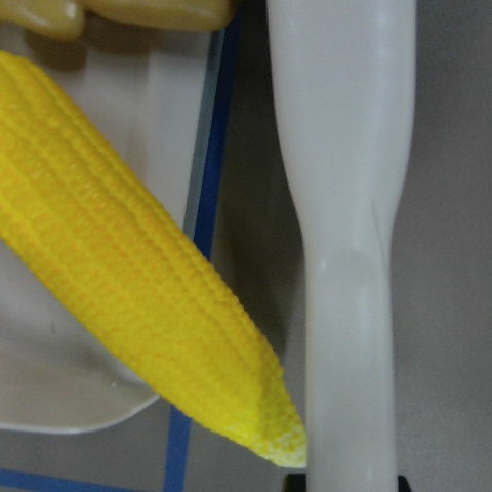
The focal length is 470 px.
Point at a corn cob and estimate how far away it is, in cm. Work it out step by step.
Location: (121, 267)
Edge pixels: (75, 315), (178, 227)
Size in the image = √((178 − 75)² + (315 − 227)²) = 135 px
Actual size ≈ 4.5 cm
Depth = focal length × actual size / size in the image = 470 × 4.5 / 135 = 15.7 cm
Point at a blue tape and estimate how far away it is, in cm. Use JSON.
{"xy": [176, 452], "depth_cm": 23.2}
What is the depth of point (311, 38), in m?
0.117
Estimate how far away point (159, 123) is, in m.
0.189
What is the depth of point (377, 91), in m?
0.117
